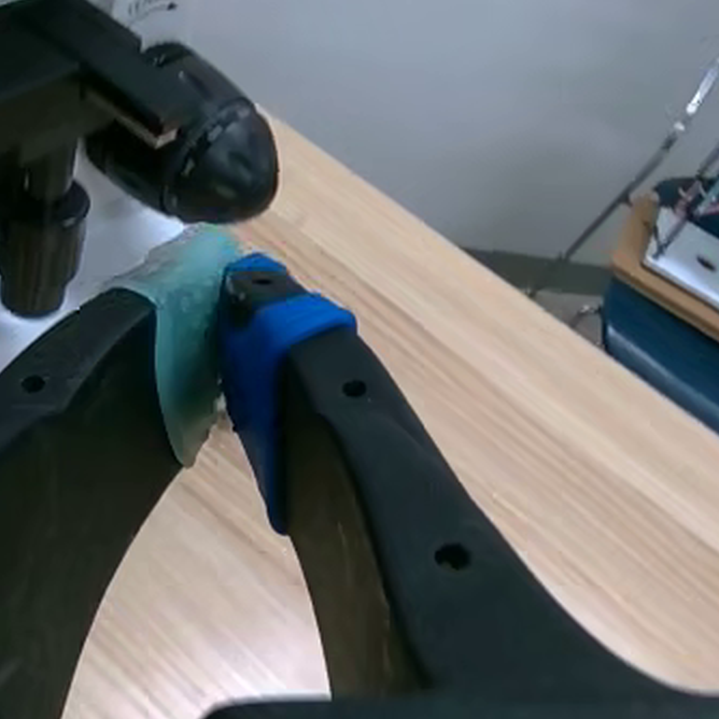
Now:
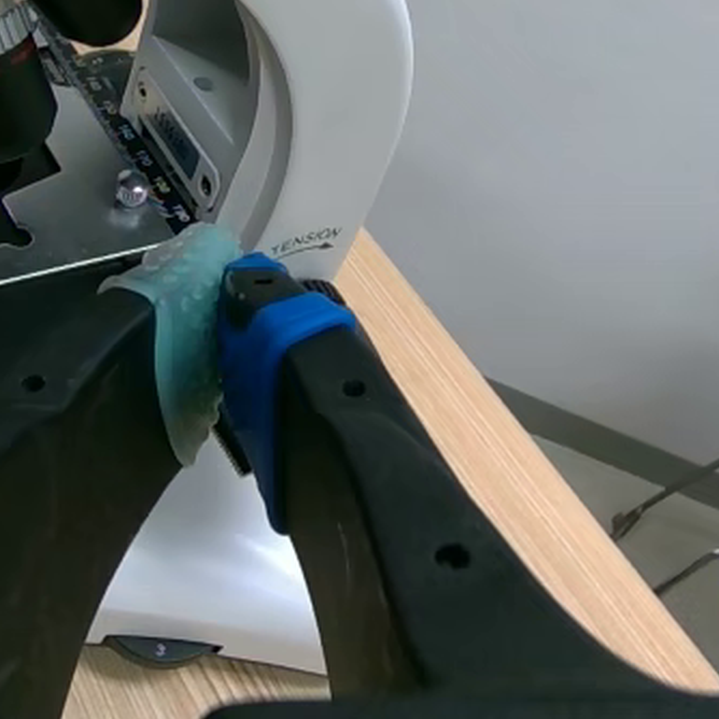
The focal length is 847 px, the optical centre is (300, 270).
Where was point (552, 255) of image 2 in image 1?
[381, 95]
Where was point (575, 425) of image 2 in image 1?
hidden
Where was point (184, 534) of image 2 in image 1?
hidden
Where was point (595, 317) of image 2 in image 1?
[434, 145]
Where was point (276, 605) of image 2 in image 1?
hidden
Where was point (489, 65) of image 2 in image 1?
out of view
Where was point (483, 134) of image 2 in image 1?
out of view
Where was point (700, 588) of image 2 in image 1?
hidden
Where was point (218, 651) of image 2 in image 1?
hidden
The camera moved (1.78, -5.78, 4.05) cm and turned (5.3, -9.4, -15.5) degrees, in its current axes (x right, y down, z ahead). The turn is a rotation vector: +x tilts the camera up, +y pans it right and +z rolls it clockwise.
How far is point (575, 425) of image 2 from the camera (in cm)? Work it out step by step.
In image 1: hidden, so can't triangulate
Depth by eye ~ 147.8 cm
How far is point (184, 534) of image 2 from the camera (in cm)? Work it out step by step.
In image 1: hidden, so can't triangulate
Depth by eye ~ 29.6 cm
